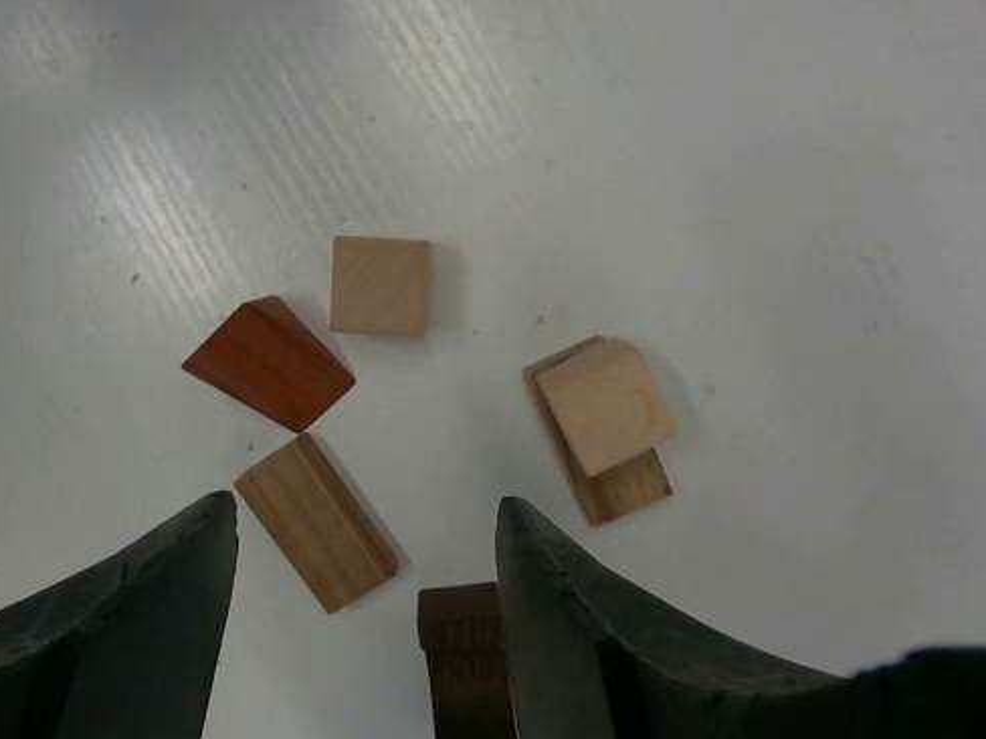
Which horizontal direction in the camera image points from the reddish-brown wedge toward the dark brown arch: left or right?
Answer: Right
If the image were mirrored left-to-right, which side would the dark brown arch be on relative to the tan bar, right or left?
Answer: Left
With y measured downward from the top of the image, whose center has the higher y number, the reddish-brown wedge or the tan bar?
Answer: The tan bar
